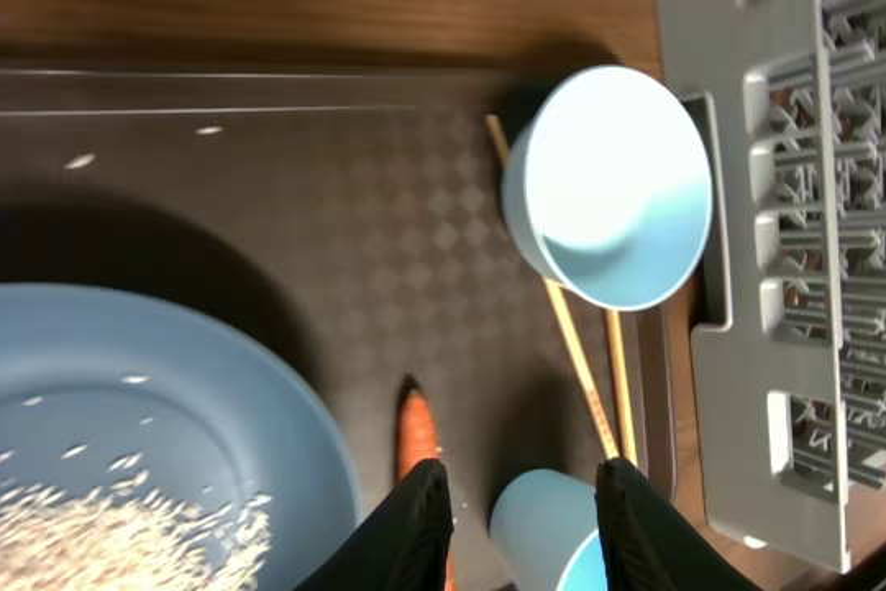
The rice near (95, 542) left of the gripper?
yes
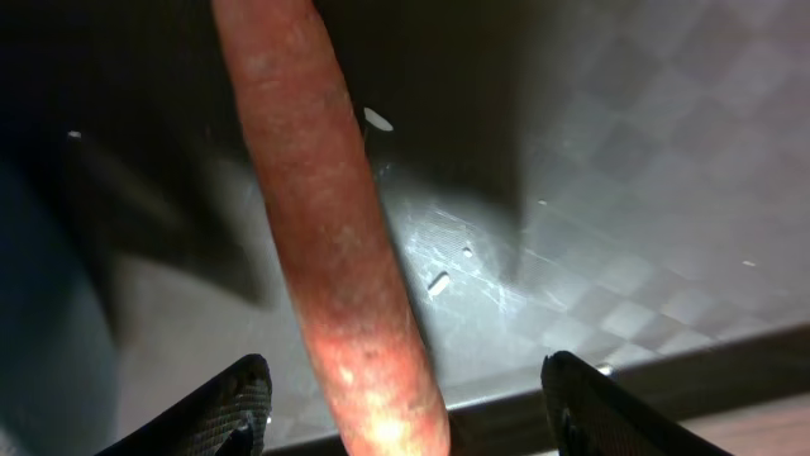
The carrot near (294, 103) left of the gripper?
yes
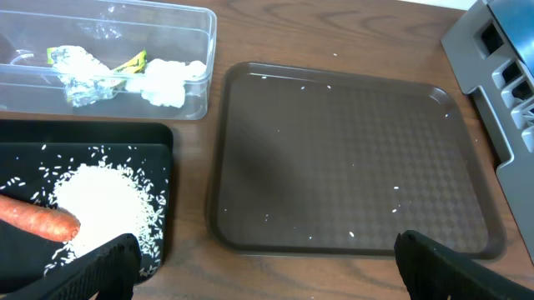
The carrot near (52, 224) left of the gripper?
yes
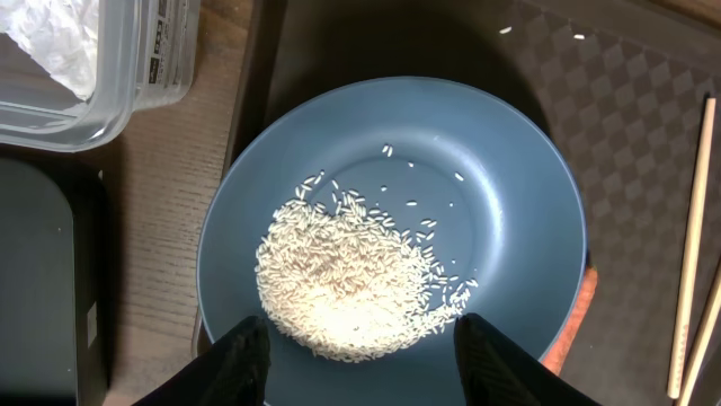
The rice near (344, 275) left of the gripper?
yes
